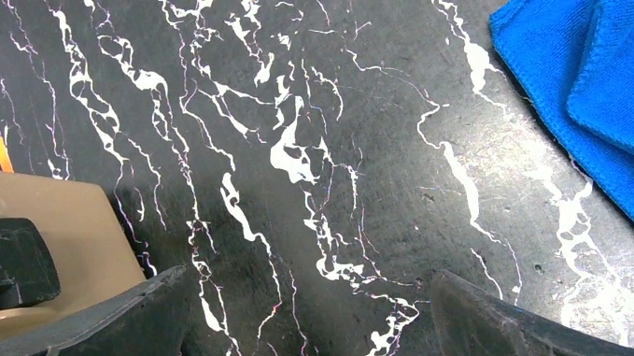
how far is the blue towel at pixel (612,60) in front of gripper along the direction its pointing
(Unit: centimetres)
Approximately 10.0 centimeters.
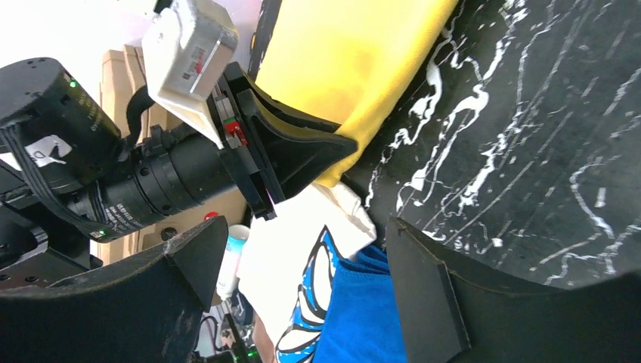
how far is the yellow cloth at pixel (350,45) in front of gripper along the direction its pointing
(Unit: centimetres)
Approximately 23.5 centimeters.
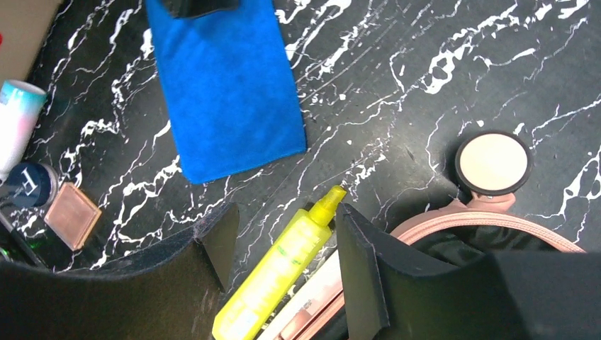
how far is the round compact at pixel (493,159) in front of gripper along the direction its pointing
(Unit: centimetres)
Approximately 8.1 centimeters.
